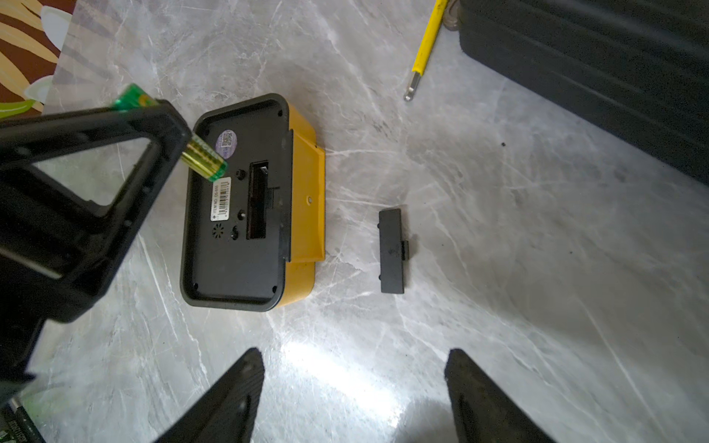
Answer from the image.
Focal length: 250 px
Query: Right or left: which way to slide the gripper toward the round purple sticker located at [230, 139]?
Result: Confirmed: left.
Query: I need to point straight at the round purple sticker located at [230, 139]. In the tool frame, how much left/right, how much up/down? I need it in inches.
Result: Move the gripper 4.0 inches left and 2.1 inches up.
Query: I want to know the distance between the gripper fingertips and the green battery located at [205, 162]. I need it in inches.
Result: About 4.4 inches.
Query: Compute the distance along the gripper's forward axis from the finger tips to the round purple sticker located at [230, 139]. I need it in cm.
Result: Approx. 14.5 centimeters.
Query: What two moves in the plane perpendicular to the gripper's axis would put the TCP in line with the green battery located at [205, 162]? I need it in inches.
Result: To line the gripper up with the green battery located at [205, 162] in its own frame, it should move 3.0 inches left and 2.2 inches up.
